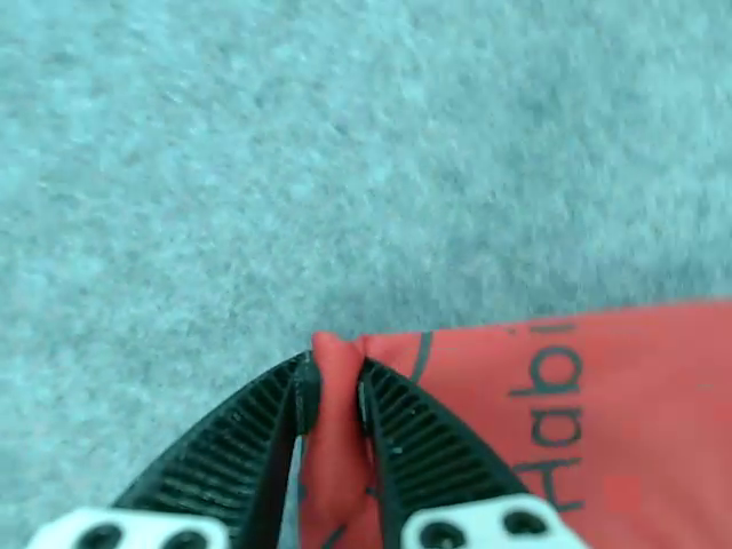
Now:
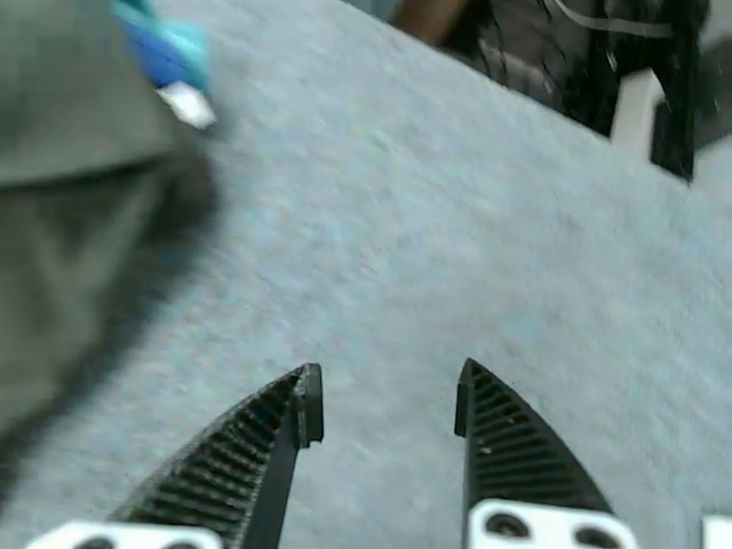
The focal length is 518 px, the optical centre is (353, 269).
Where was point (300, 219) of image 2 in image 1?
out of view
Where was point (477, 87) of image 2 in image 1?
out of view
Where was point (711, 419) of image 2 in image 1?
out of view
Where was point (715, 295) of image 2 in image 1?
out of view
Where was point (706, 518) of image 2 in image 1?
out of view
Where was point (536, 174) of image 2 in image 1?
out of view
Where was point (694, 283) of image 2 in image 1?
out of view
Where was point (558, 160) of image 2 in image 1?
out of view
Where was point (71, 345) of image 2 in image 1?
out of view
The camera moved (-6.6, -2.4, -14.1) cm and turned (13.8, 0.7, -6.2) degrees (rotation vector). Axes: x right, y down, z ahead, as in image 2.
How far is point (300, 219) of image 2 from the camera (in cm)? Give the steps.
Same point in image 1: out of view, so can't triangulate
Estimated depth ~ 27.4 cm
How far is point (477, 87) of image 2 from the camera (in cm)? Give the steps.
Same point in image 1: out of view, so can't triangulate
Estimated depth ~ 31.3 cm
